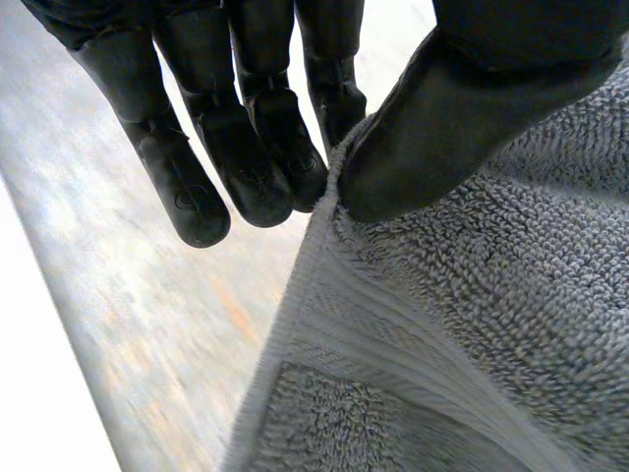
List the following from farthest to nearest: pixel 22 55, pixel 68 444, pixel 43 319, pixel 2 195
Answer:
pixel 22 55 > pixel 2 195 > pixel 43 319 > pixel 68 444

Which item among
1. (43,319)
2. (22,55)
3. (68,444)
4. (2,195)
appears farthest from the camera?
(22,55)

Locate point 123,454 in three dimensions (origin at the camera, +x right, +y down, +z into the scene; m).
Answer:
(-0.245, 0.275, 0.487)

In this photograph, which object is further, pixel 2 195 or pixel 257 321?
pixel 2 195

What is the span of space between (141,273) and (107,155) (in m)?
0.227

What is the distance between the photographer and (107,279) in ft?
1.886

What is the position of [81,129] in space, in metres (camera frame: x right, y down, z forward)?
(-0.412, -0.193, 0.672)

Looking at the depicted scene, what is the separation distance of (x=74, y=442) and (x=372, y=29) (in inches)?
28.42

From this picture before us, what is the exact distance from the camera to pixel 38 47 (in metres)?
0.744

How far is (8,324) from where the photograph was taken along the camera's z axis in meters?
0.510

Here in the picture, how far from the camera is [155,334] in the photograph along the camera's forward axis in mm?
536

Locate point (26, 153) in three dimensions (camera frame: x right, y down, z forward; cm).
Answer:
(-50.8, -15.0, 67.1)

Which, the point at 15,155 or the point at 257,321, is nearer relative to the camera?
the point at 257,321

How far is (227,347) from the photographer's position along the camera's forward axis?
1.691 ft

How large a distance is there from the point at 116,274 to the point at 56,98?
37.9cm

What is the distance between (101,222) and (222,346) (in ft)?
0.947

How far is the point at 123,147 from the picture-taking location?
0.649 meters

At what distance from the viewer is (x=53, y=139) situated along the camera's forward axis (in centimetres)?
67.4

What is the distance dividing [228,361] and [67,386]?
209 millimetres

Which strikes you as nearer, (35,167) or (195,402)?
(195,402)

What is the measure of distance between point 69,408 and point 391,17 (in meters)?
0.742

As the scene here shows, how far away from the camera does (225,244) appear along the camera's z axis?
0.566m

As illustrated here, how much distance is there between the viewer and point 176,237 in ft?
1.905
